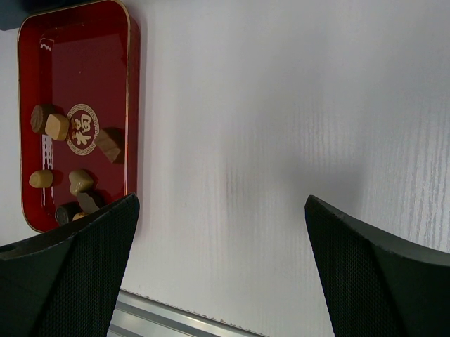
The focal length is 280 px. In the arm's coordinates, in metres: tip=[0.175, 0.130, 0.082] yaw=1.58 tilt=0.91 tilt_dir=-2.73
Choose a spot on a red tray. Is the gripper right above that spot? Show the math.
Red tray: at (79, 50)
Going straight down, the gripper lands at: (264, 186)
Gap right in the image ≈ -0.204 m
Gap up in the image ≈ 0.132 m
Image right, in the arm's axes = (cos(yaw), sin(yaw)) = (cos(1.58), sin(1.58)) = (-0.009, 1.000)
Image up, in the arm's axes = (-sin(yaw), cos(yaw)) = (-1.000, -0.009)
Move = gap right × image right + gap up × image up = -0.204 × (-0.009, 1.000) + 0.132 × (-1.000, -0.009) = (-0.130, -0.205) m
Goal = tip + move = (0.175, 0.130) + (-0.130, -0.205) = (0.045, -0.075) m
Distance to move = √((-0.130)² + (-0.205)²) = 0.243 m
Lined up (within 0.02 m)? 0.243 ≥ 0.02, so no
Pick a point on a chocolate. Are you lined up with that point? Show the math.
Chocolate: at (110, 142)
Going straight down, the gripper lands at: (264, 186)
Gap right in the image ≈ -0.147 m
Gap up in the image ≈ 0.034 m
Image right, in the arm's axes = (cos(yaw), sin(yaw)) = (cos(1.58), sin(1.58)) = (-0.009, 1.000)
Image up, in the arm's axes = (-sin(yaw), cos(yaw)) = (-1.000, -0.009)
Move = gap right × image right + gap up × image up = -0.147 × (-0.009, 1.000) + 0.034 × (-1.000, -0.009) = (-0.033, -0.147) m
Goal = tip + move = (0.175, 0.130) + (-0.033, -0.147) = (0.142, -0.017) m
Distance to move = √((-0.033)² + (-0.147)²) = 0.151 m
Lined up (within 0.02 m)? 0.151 ≥ 0.02, so no
